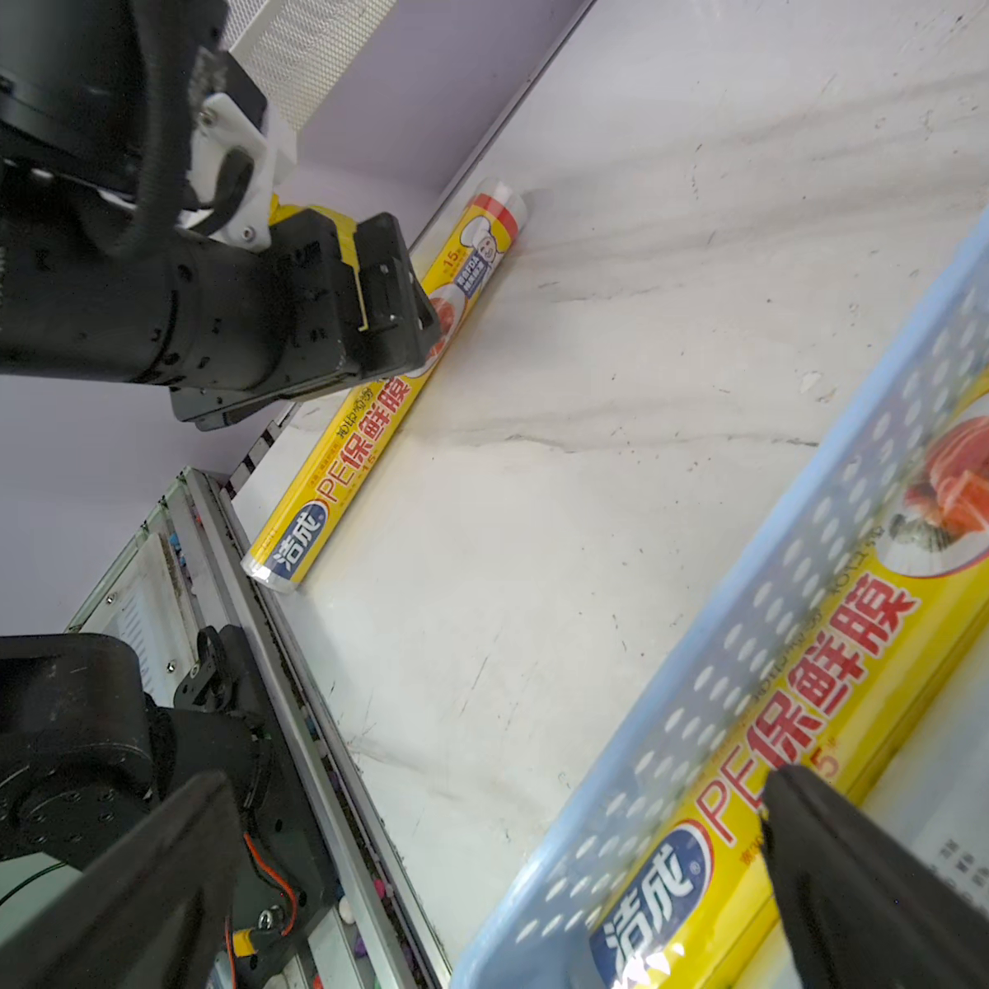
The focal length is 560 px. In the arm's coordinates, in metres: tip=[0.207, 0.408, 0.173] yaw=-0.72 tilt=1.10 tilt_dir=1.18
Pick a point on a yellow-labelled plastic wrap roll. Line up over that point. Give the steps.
Yellow-labelled plastic wrap roll: at (859, 671)
Going straight down, the gripper lands at: (688, 823)
Offset right in the image ≈ 0.059 m
Offset up in the image ≈ 0.037 m
Image right, in the arm's axes = (cos(yaw), sin(yaw)) = (cos(-0.72), sin(-0.72)) = (0.752, -0.659)
Image up, in the arm's axes = (-sin(yaw), cos(yaw)) = (0.659, 0.752)
Move = offset right × image right + offset up × image up = 0.059 × (0.752, -0.659) + 0.037 × (0.659, 0.752) = (0.069, -0.011) m
New position = tip + move = (0.207, 0.408) + (0.069, -0.011) = (0.276, 0.397) m
Length of the move = √(0.069² + (-0.011)²) = 0.070 m
Lined up before moving (within 0.02 m)? 0.070 ≥ 0.02, so no
